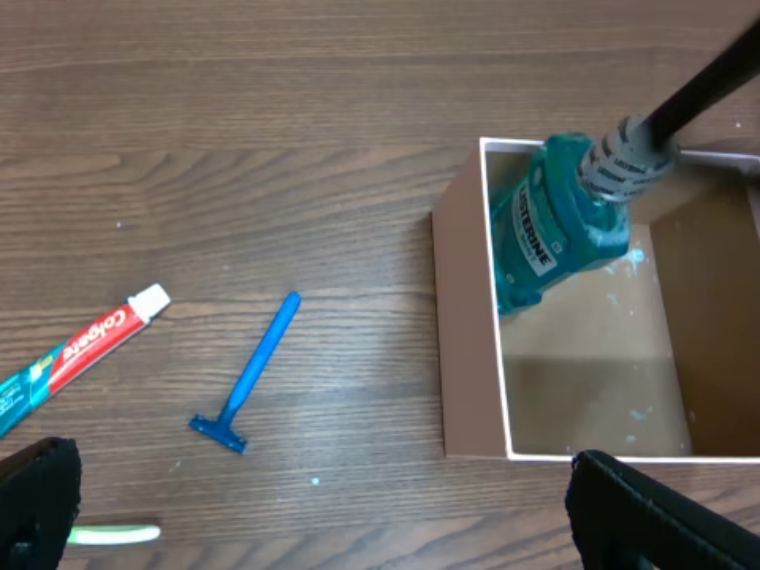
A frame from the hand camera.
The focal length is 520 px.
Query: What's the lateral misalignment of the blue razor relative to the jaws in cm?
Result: With respect to the gripper tips, the lateral displacement of the blue razor is 6.9 cm to the left.
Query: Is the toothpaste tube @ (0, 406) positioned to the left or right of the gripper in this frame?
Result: The toothpaste tube lies to the gripper's left.
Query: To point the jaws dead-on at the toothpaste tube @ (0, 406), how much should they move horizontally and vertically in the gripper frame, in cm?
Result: The alignment correction needed for the toothpaste tube @ (0, 406) in the gripper frame is 20.9 cm to the left and 14.4 cm down.
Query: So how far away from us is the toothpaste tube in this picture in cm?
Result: The camera sees the toothpaste tube at a depth of 33.2 cm.
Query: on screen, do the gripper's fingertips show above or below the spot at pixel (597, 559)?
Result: In the shot, the gripper's fingertips are above the spot at pixel (597, 559).
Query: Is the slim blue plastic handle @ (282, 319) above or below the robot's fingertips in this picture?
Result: In the picture, the slim blue plastic handle @ (282, 319) is above the robot's fingertips.
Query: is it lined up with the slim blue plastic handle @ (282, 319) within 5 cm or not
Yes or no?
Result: no
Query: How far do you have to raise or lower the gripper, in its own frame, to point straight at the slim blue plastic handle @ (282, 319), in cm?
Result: The up/down offset of the slim blue plastic handle @ (282, 319) from the tool axis, in the gripper frame, is 10.7 cm down.
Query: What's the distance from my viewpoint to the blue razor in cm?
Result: Relative to the camera, the blue razor sits at a depth of 33.9 cm.
